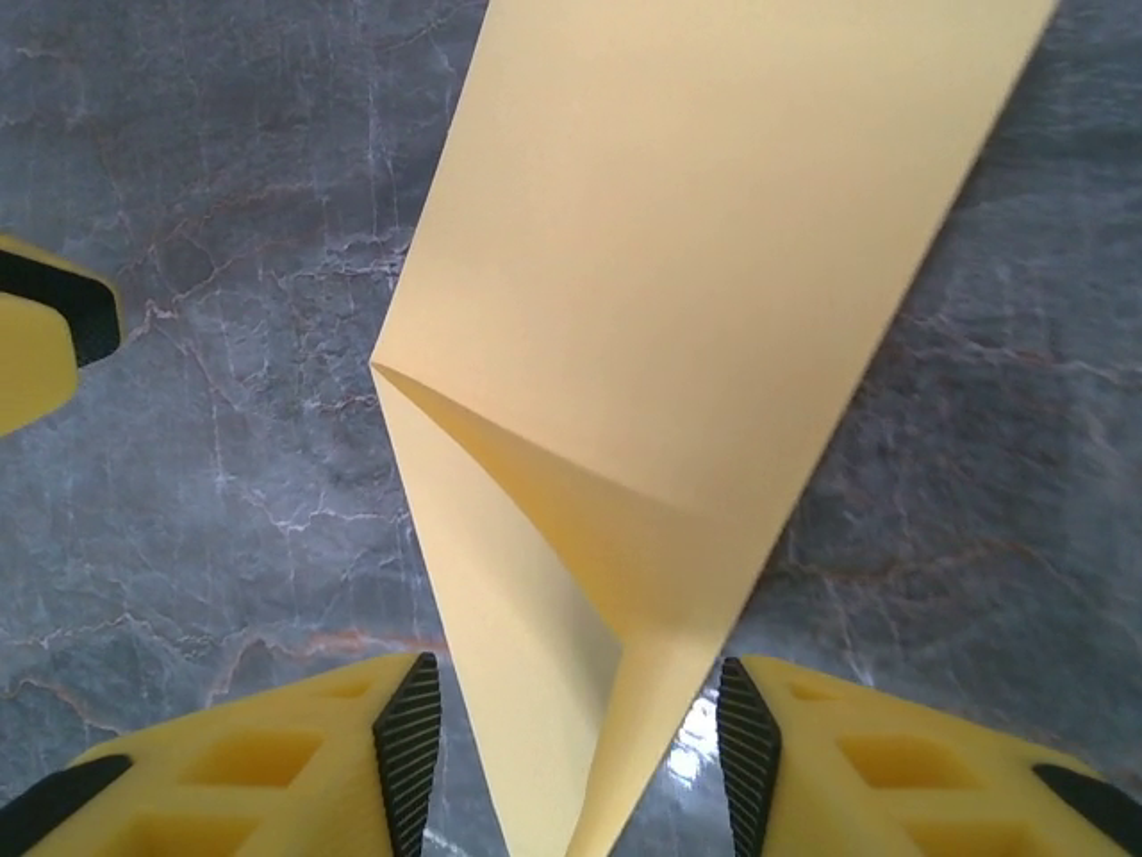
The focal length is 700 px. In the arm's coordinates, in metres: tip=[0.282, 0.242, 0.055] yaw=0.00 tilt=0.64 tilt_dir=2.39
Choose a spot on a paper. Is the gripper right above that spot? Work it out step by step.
Paper: at (691, 197)
Spot straight below the gripper: (678, 611)
Offset right in the image ≈ 0.002 m
Offset up in the image ≈ 0.073 m
Image right, in the arm's axes = (cos(yaw), sin(yaw)) = (cos(0.00), sin(0.00)) = (1.000, 0.000)
Image up, in the arm's axes = (-sin(yaw), cos(yaw)) = (0.000, 1.000)
Move = offset right · image right + offset up · image up = 0.002 · (1.000, 0.000) + 0.073 · (0.000, 1.000) = (0.002, 0.073) m
Target = tip + move = (0.282, 0.242) + (0.002, 0.073) = (0.284, 0.315) m
Distance to move = √(0.002² + 0.073²) = 0.073 m
Lined up (within 0.02 m)? 0.073 ≥ 0.02, so no
